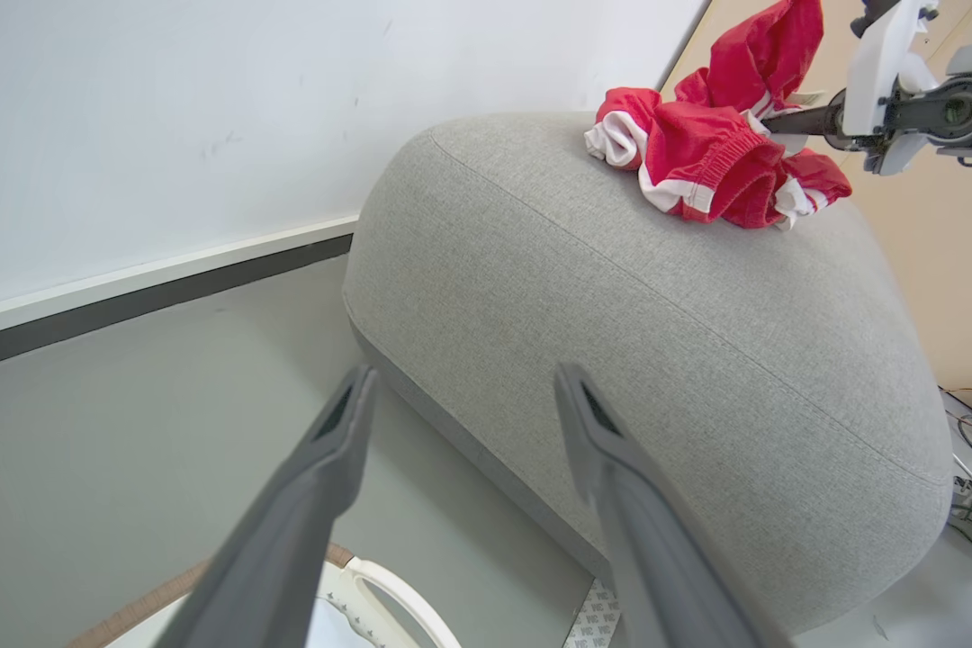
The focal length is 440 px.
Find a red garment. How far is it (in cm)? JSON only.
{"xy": [717, 172], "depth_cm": 32.0}
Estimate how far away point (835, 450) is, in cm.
28.4
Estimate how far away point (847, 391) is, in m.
0.293
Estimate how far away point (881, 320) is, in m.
0.362
